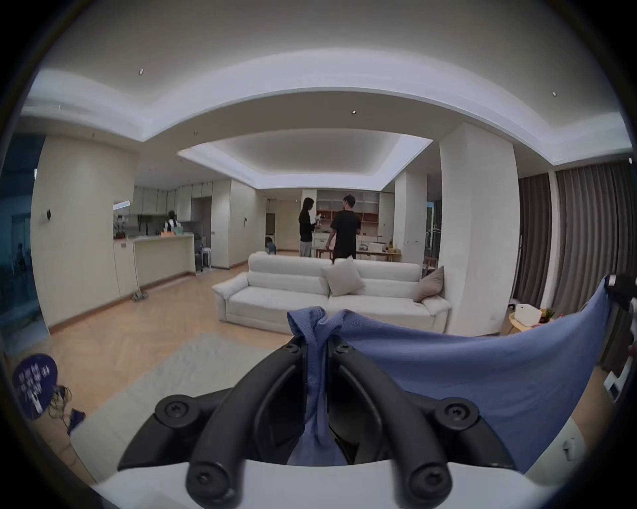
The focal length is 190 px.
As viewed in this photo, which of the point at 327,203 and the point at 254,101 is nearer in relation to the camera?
the point at 254,101

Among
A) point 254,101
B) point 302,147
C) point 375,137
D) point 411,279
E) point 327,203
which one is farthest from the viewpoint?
point 327,203

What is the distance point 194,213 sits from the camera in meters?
4.702

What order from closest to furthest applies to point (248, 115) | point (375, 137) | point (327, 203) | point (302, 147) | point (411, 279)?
point (248, 115)
point (411, 279)
point (375, 137)
point (302, 147)
point (327, 203)

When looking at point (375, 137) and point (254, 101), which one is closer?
point (254, 101)

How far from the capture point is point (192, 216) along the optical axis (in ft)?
15.335

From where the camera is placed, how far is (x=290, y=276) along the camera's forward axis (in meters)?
2.422

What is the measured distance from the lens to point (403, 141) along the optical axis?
2.557 m

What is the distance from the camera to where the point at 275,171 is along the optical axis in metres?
4.891

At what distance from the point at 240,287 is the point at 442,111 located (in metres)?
3.031

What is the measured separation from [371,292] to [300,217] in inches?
83.09

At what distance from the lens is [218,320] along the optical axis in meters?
2.039

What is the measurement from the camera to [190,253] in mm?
3665

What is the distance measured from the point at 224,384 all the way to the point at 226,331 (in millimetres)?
1360

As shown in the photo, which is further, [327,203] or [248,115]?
[327,203]

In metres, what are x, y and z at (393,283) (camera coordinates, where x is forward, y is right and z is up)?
(2.229, 0.935, -0.357)

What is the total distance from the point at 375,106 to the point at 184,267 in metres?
4.545

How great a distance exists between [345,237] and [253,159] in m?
2.840

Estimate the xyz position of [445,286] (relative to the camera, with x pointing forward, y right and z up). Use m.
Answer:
(1.788, 1.423, -0.345)

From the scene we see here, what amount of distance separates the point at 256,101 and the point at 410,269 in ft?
8.547

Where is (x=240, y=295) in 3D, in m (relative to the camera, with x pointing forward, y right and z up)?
(2.099, -0.933, -0.475)

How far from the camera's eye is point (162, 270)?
9.545 feet

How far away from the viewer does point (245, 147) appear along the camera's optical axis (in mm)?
3064
